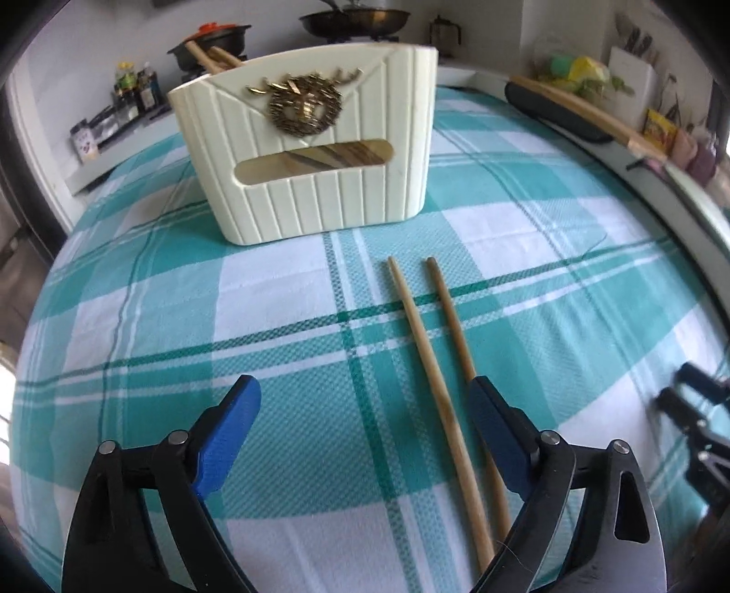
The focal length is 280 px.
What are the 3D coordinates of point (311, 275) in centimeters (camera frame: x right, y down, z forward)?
(-3.2, -1.7, 17.6)

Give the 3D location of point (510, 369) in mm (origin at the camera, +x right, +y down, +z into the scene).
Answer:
(79, 36, 133)

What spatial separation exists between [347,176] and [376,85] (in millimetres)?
62

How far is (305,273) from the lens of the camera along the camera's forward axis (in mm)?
177

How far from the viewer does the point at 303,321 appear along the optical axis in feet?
0.512

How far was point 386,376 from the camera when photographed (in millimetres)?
136

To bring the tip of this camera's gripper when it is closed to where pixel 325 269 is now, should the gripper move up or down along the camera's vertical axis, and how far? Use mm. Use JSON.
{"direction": "up", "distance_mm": 56}

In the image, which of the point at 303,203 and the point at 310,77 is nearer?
the point at 310,77

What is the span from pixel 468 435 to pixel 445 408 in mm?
19

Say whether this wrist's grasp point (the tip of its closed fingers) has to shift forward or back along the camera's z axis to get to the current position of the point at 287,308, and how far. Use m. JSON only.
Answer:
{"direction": "forward", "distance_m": 0.031}

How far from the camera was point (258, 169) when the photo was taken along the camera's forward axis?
0.490 feet

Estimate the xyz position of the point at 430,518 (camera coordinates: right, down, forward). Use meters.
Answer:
(0.030, 0.094, 0.093)

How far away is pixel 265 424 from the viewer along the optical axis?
123 mm

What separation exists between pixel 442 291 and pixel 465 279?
2.2 cm

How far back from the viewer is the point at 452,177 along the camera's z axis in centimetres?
24.4

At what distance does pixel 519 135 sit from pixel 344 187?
0.348 metres

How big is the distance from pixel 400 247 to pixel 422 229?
0.084 feet

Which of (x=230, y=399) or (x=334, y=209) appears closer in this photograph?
(x=230, y=399)

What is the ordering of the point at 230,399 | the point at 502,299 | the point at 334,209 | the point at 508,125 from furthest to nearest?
the point at 508,125
the point at 334,209
the point at 502,299
the point at 230,399

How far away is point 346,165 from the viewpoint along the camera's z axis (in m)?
0.159

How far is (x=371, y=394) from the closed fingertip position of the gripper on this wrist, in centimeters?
1.1

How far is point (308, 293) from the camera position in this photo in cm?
16.7

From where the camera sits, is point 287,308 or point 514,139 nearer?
point 287,308

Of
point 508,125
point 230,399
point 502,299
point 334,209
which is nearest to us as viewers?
point 230,399

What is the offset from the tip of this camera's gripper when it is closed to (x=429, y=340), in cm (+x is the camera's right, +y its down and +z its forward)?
(3.5, -1.5, 1.3)

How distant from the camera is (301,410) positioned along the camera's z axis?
12.7 centimetres
